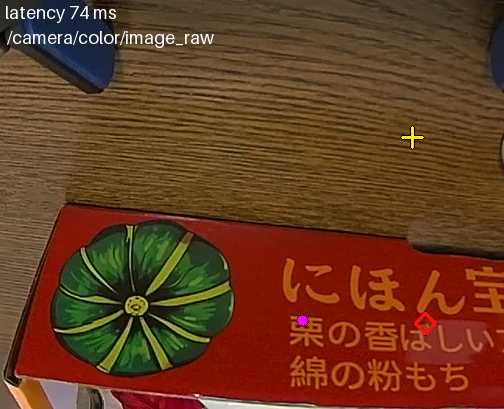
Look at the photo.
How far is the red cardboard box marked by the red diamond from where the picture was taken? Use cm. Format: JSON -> {"answer_cm": 18.5}
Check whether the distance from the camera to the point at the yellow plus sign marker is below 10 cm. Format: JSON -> {"answer": false}
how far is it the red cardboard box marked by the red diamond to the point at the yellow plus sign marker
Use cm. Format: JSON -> {"answer_cm": 6.3}
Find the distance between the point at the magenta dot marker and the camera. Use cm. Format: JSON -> {"answer_cm": 18.1}
